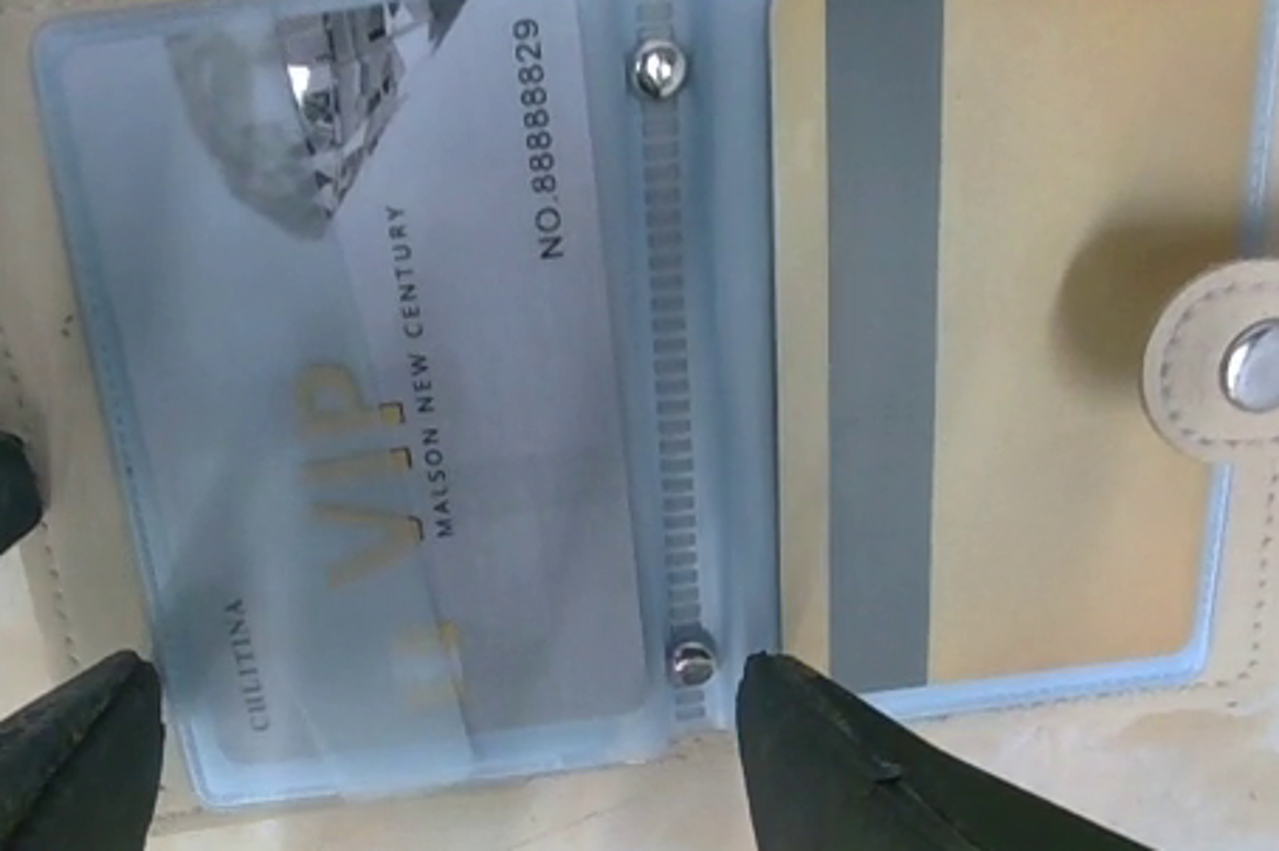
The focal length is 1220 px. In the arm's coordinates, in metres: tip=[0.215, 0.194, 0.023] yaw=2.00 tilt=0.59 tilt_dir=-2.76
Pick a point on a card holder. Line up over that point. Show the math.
Card holder: at (657, 294)
Going straight down, the gripper lands at: (455, 644)
Offset right in the image ≈ 0.023 m
Offset up in the image ≈ 0.046 m
Image right, in the arm's axes = (cos(yaw), sin(yaw)) = (cos(2.00), sin(2.00)) = (-0.416, 0.909)
Image up, in the arm's axes = (-sin(yaw), cos(yaw)) = (-0.909, -0.416)
Move = offset right × image right + offset up × image up = 0.023 × (-0.416, 0.909) + 0.046 × (-0.909, -0.416) = (-0.051, 0.002) m
Goal = tip + move = (0.215, 0.194) + (-0.051, 0.002) = (0.164, 0.196) m
Length of the move = √((-0.051)² + 0.002²) = 0.051 m
Already lined up (within 0.02 m)? 0.051 ≥ 0.02, so no
